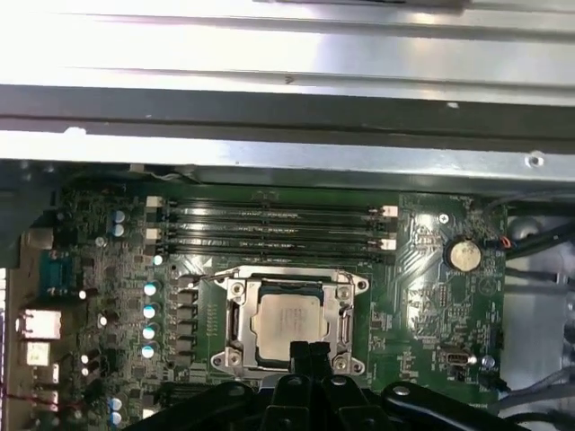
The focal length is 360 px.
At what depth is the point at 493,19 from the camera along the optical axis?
10.19 inches

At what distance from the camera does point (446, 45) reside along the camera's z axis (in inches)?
10.25

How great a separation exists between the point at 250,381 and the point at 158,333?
0.07 m

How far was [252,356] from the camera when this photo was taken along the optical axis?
0.761 ft

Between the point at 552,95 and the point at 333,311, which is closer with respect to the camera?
the point at 333,311

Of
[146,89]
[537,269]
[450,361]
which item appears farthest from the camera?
[537,269]

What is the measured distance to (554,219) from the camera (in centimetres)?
25.0

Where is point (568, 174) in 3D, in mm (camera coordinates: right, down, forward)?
(71, -11, 89)

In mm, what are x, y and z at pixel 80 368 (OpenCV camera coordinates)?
(-135, 99, 233)

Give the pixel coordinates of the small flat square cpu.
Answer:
(289, 318)

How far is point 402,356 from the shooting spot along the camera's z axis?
0.24 meters

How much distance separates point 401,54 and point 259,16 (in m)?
0.11

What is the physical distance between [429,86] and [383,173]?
0.678 ft

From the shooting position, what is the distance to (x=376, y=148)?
8.9 cm

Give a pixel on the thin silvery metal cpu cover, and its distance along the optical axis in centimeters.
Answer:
[235, 314], 23.5 centimeters

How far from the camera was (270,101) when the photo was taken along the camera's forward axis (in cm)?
8.8

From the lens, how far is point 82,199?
0.785 ft

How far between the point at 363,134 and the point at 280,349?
17.8 centimetres

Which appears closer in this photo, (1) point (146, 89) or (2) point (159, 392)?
(1) point (146, 89)
